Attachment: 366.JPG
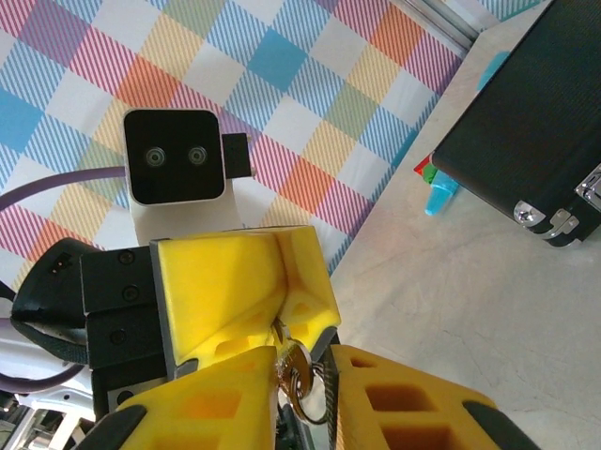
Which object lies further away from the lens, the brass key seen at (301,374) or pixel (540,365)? pixel (540,365)
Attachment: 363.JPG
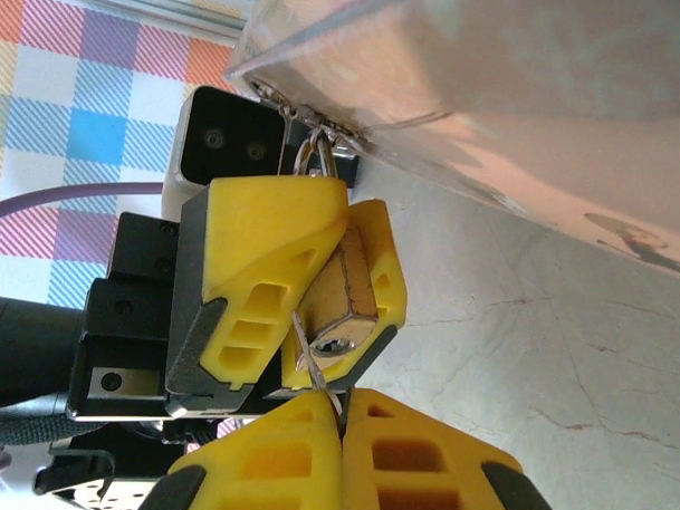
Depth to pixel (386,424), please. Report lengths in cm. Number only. 7.5
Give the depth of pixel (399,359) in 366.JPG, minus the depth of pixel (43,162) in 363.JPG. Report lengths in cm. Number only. -30.4
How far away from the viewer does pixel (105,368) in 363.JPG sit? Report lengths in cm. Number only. 13.8
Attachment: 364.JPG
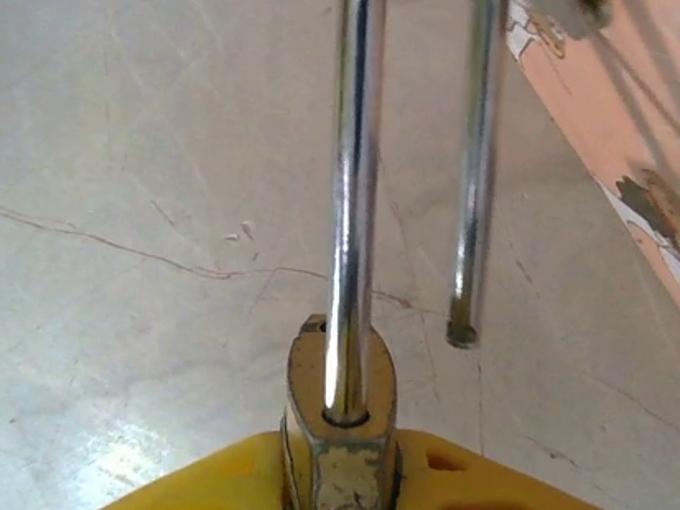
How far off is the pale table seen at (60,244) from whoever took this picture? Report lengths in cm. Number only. 13.6
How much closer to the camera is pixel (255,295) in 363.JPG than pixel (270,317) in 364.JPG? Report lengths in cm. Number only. 2.5
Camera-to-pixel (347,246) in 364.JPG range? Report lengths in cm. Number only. 6.1
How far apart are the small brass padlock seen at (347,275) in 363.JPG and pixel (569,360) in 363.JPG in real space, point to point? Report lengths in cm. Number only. 11.8
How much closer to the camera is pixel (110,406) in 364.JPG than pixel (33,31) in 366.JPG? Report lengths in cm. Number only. 49.1
